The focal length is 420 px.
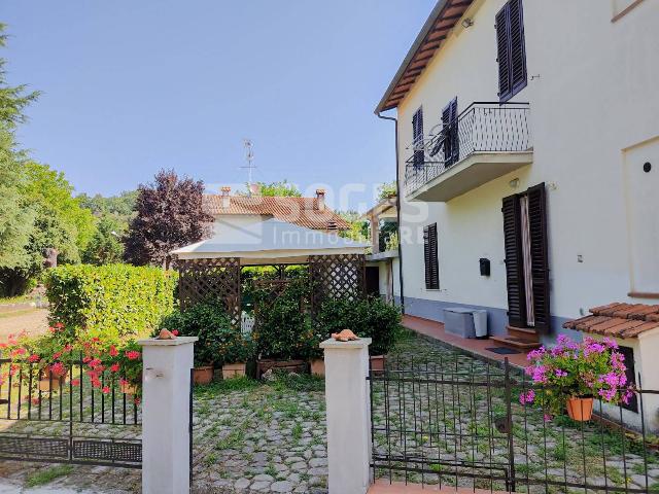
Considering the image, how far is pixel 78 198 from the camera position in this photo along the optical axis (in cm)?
3953

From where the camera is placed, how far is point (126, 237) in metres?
23.2

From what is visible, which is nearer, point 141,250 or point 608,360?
point 608,360

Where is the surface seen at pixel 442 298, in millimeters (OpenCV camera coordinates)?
(3260, 1503, 12070)

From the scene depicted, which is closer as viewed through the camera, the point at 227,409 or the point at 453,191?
the point at 227,409

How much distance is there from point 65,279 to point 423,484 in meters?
9.34

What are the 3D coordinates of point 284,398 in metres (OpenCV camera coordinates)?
(-0.62, 2.11, 5.79)

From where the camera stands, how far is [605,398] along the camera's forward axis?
10.4 ft

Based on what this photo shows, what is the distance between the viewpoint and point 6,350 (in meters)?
5.52

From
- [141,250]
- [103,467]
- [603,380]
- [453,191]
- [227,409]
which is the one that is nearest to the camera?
[603,380]

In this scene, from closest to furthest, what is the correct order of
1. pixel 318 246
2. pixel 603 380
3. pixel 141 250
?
pixel 603 380
pixel 318 246
pixel 141 250

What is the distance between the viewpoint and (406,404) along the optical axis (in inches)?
211

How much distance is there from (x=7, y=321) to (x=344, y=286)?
618 inches

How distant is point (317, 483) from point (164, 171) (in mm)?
22461

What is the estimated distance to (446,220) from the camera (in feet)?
38.1

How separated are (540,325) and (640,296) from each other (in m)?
2.25

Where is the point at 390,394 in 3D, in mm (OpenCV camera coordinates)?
(855, 2061, 5824)

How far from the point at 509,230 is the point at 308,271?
4059 mm

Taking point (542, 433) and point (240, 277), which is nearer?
point (542, 433)

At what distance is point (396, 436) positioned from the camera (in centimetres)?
436

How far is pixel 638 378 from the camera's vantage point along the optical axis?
3.86 m

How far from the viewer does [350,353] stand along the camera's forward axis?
320 centimetres

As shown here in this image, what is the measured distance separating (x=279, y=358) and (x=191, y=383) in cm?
349
